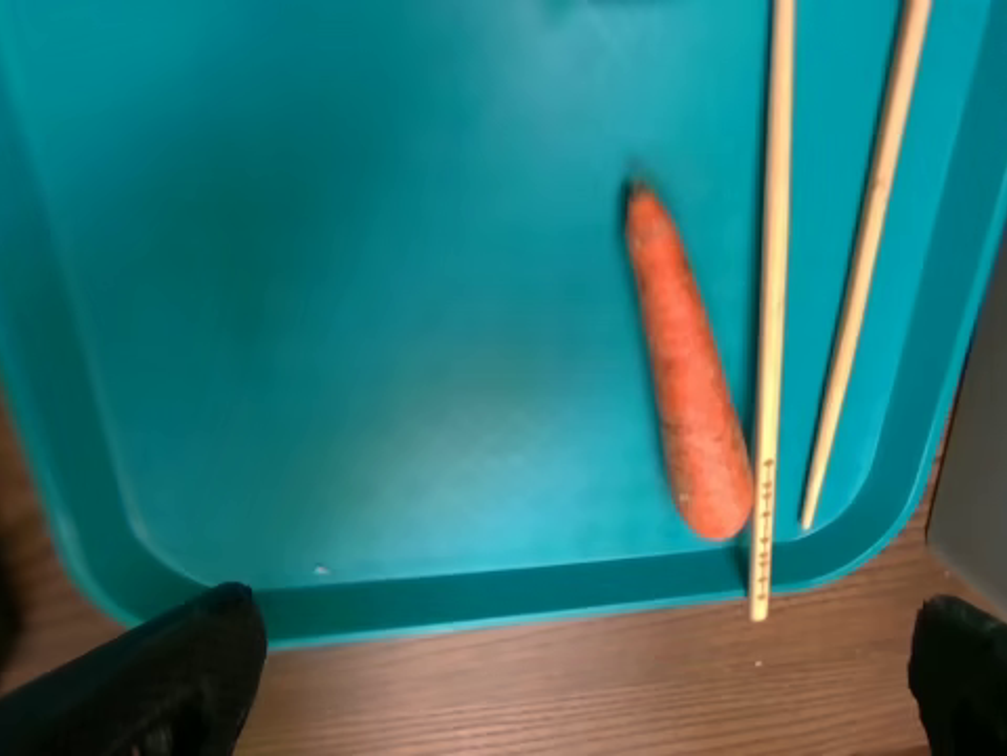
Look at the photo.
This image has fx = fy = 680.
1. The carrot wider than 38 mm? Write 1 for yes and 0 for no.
0
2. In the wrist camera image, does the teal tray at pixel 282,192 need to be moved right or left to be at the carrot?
right
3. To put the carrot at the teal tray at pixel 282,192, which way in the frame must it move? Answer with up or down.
up
